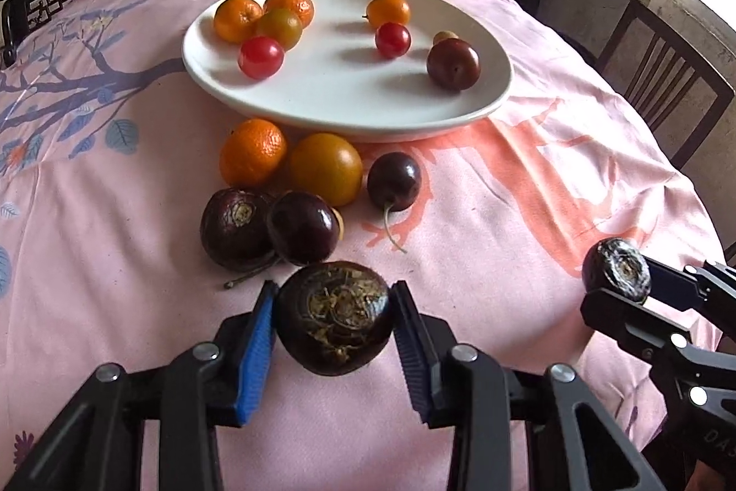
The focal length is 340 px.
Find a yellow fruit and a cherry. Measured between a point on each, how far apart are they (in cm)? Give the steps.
Yellow fruit: pixel (326, 168), depth ≈ 15.4 cm
Cherry: pixel (393, 181), depth ≈ 15.6 cm
Gap across the image ≈ 3.2 cm
Depth gap = 15.6 - 15.4 = 0.2 cm
Total distance = sqrt(gap across the image^2 + depth gap^2) = sqrt(3.2^2 + 0.2^2) = 3.2 cm
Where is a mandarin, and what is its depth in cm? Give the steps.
Pixel: (252, 153)
Opposite edges: (227, 183), (276, 126)
Span in the image = sqrt((276 - 227)^2 + (183 - 126)^2) = 75 px
True span ≈ 3.7 cm
Distance from the camera = focal length * true span / span in the image = 340 * 3.7 / 75 = 16.8 cm
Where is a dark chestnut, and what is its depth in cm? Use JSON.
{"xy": [332, 317], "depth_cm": 10.1}
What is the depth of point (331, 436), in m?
0.11
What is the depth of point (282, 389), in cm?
12.0
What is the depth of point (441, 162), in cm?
19.9
